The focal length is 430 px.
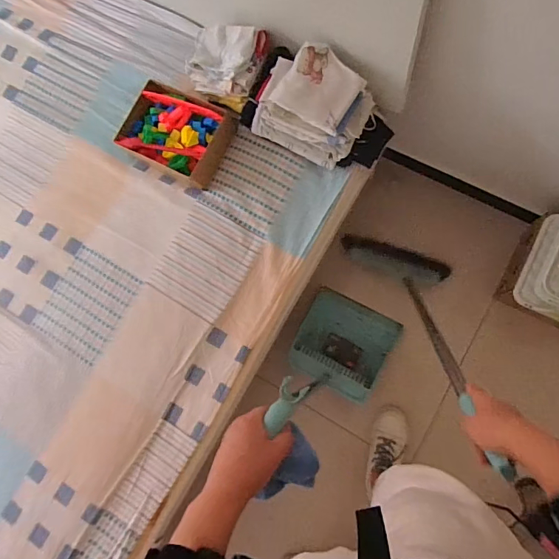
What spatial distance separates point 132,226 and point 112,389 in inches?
14.19

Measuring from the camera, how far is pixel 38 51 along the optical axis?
1087mm

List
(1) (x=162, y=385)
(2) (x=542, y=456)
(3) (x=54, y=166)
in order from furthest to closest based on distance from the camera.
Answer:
(3) (x=54, y=166) → (1) (x=162, y=385) → (2) (x=542, y=456)

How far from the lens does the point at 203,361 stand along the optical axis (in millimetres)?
926

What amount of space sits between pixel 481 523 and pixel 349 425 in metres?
0.696

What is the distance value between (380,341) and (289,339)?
274 millimetres

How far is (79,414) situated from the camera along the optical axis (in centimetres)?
98.2

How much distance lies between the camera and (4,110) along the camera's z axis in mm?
1084

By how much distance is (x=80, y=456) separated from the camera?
0.966 metres

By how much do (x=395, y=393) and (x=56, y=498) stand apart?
2.790 feet

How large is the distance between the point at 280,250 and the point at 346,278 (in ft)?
1.488

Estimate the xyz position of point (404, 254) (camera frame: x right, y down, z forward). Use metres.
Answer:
(0.379, -0.077, 1.275)

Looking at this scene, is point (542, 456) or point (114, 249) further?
point (114, 249)

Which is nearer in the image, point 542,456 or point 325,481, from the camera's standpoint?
point 542,456

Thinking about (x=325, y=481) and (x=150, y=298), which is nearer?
(x=150, y=298)

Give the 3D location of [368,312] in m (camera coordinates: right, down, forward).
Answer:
(0.276, 0.100, 1.309)

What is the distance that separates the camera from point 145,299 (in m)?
0.963

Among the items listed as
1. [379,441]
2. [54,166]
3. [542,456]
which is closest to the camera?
[542,456]

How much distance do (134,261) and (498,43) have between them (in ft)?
3.142

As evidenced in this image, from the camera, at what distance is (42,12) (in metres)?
1.093

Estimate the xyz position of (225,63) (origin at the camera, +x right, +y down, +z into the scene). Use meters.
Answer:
(-0.108, -0.442, 0.869)

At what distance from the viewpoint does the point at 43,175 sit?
3.448 feet

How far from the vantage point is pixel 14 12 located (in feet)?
3.620
